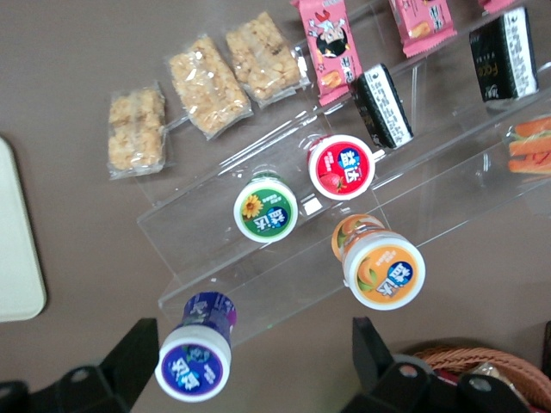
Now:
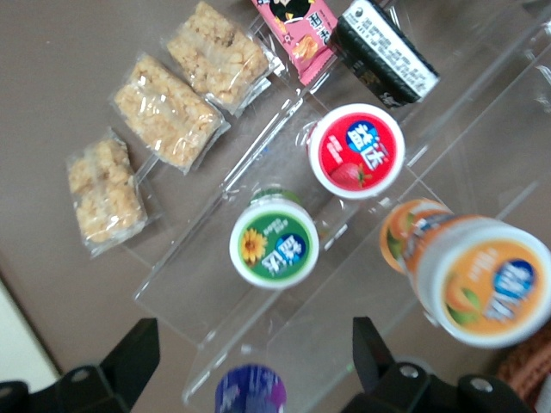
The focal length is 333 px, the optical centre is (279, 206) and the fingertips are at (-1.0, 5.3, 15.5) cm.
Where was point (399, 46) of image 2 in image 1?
[394, 108]
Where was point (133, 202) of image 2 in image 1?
[159, 147]
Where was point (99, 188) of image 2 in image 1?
[134, 126]
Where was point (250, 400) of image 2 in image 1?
[214, 312]
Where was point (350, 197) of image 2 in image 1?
[328, 196]
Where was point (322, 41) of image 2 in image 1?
[345, 79]
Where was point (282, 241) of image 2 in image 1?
[272, 211]
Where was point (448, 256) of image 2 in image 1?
[368, 247]
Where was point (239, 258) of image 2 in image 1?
[239, 212]
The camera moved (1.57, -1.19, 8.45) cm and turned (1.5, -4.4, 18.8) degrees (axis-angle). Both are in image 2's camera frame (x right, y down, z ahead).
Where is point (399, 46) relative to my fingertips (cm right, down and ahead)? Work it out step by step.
Same point in image 1: (394, 108)
Lens distortion: small
Without the rotation = (394, 108) rotated by (-1.5, 4.4, -18.8) degrees = (384, 78)
Disparity in y = 78 - 46 = 32 px
Pixels from centre = 78 - 206 = -128 px
Depth = (focal length * move down - pixels from centre * move ahead) / disparity = (333 * (-1.19) - (-128) * 8.45) / 32 = (-396.27 - (-1081.6)) / 32 = 685.33 / 32 = 21.4 cm
Right of the camera = (x - centre x) * depth / focal length = (399 - 279) * 21.4 / 333 = 7.7 cm
Down from the camera = (y - centre y) * depth / focal length = (46 - 206) * 21.4 / 333 = -10.3 cm
From the fingertips = (right, down, depth) - fingertips = (7.7, -10.3, 21.4) - (-1.0, 5.3, 15.5) = (8.7, -15.6, 5.9) cm
Would closing now pinch that exact spot? no
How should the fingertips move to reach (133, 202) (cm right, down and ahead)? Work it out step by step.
Same point in image 1: (159, 147)
Lens distortion: small
Without the rotation = (159, 147) rotated by (-1.5, 4.4, -18.8) degrees = (176, 194)
Disparity in x = 176 - 133 = 43 px
Pixels from centre = 176 - 279 = -103 px
Depth = (focal length * move right - pixels from centre * move ahead) / disparity = (333 * 1.57 - (-103) * 8.45) / 43 = (522.81 - (-870.35)) / 43 = 1393.16 / 43 = 32.4 cm
Right of the camera = (x - centre x) * depth / focal length = (133 - 279) * 32.4 / 333 = -14.2 cm
Down from the camera = (y - centre y) * depth / focal length = (202 - 206) * 32.4 / 333 = -0.4 cm
From the fingertips = (right, down, depth) - fingertips = (-14.2, -0.4, 32.4) - (-1.0, 5.3, 15.5) = (-13.2, -5.7, 16.9) cm
Would closing now pinch that exact spot? no
